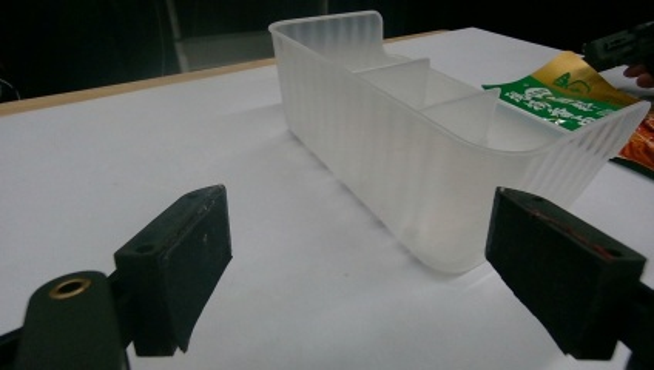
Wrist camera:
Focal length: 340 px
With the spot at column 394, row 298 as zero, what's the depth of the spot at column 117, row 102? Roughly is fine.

The distance from the camera to the spot at column 117, row 102 minus the distance to the spot at column 394, row 298 comes out to 19 cm.

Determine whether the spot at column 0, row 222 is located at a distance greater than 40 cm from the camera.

no

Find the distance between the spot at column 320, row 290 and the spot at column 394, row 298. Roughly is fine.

In the real scene, the spot at column 320, row 290 and the spot at column 394, row 298 are separated by 4 cm, point to point.

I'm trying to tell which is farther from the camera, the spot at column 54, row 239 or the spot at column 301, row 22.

Measured from the camera, the farther of the spot at column 54, row 239 and the spot at column 301, row 22 is the spot at column 301, row 22.

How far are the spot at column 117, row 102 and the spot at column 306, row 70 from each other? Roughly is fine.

A straight line from the spot at column 117, row 102 to the spot at column 306, row 70 would be 26 cm long.

